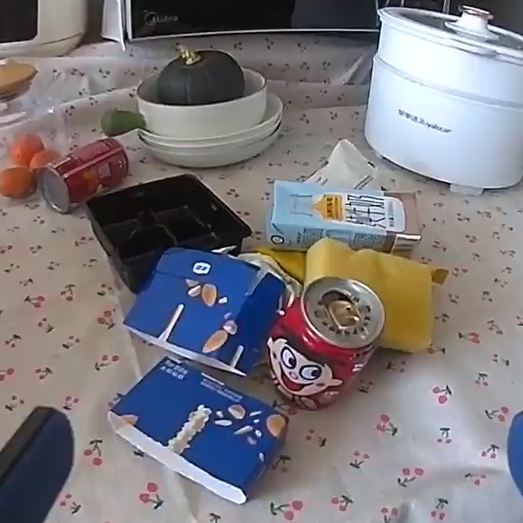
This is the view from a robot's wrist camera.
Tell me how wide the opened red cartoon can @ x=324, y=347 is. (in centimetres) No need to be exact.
5cm
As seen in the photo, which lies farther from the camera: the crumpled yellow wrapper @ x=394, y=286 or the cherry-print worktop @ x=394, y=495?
the crumpled yellow wrapper
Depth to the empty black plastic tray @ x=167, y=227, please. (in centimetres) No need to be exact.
43cm
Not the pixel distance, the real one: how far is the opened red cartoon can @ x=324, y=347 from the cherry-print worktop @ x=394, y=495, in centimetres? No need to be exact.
10cm
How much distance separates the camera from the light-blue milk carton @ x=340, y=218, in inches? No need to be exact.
16in
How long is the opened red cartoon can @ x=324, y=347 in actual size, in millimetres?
84mm
